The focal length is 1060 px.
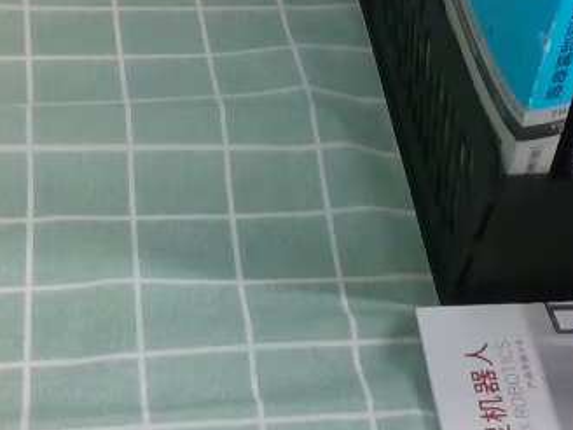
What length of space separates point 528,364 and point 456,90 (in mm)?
130

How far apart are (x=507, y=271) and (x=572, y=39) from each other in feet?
0.46

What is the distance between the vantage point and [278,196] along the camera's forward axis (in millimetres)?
545

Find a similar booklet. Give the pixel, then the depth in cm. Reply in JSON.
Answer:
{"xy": [514, 416], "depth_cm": 46.4}

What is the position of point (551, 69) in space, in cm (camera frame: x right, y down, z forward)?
(9.8, -5.4, 39.3)

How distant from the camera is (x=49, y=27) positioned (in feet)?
2.01

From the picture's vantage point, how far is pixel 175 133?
1.853 feet

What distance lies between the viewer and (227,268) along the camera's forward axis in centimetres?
51.1

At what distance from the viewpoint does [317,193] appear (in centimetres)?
54.9

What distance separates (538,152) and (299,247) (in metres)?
0.14

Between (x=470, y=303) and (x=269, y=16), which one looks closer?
(x=470, y=303)

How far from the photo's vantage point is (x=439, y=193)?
51.6 centimetres

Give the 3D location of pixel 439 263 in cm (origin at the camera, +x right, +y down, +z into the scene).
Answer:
(7.5, 2.3, 51.5)

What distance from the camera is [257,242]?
0.53 m

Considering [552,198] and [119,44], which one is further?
[119,44]

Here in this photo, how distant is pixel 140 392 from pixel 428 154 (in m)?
0.18

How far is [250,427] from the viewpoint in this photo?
1.491ft

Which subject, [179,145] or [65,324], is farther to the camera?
[179,145]
